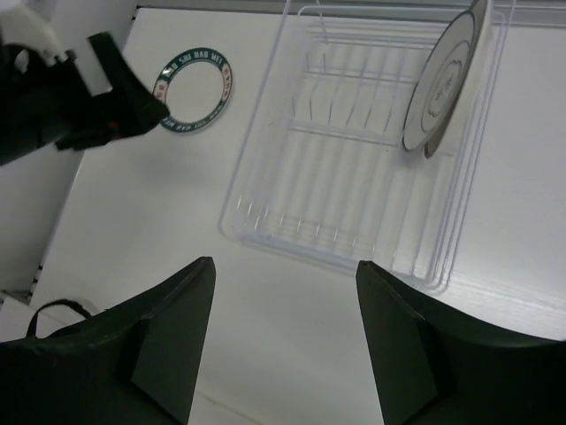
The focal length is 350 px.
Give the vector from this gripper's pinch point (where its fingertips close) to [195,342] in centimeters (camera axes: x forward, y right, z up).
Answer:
(-2.7, -3.0, -2.2)

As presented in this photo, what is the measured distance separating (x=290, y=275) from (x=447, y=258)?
0.236 metres

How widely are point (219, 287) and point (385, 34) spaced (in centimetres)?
51.7

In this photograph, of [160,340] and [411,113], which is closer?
[160,340]

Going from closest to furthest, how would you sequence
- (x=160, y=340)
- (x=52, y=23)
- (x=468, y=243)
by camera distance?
(x=160, y=340) < (x=468, y=243) < (x=52, y=23)

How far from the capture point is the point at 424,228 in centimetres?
51.3

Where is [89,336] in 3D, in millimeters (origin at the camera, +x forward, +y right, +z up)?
(68, -39, -24)

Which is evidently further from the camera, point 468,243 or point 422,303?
point 468,243

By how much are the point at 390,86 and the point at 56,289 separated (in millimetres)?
751

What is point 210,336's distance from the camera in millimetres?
584

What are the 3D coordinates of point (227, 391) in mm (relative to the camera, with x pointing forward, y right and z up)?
(556, -99, -281)

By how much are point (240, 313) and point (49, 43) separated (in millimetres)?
435

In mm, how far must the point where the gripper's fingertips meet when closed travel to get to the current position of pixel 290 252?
422

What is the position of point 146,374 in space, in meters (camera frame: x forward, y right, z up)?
(0.080, -0.033, -0.037)

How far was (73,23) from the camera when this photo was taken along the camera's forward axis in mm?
765

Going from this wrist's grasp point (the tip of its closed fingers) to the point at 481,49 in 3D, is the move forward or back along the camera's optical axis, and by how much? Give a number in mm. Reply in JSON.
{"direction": "forward", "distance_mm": 182}

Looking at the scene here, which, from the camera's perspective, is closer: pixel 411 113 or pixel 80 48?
pixel 411 113

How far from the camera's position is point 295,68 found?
0.630m

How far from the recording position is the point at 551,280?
1.486 feet

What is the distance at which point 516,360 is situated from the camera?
0.046 metres

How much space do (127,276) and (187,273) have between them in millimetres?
604

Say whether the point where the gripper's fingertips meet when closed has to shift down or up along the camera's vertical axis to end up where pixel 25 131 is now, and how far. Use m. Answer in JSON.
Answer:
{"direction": "up", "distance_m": 0.093}

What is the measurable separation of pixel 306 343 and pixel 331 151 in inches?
12.20

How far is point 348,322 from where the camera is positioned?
52.1cm

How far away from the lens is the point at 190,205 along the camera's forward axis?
0.644 m

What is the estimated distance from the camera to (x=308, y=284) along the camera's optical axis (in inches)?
21.68

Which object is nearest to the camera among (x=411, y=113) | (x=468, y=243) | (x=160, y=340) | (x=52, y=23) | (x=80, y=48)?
(x=160, y=340)
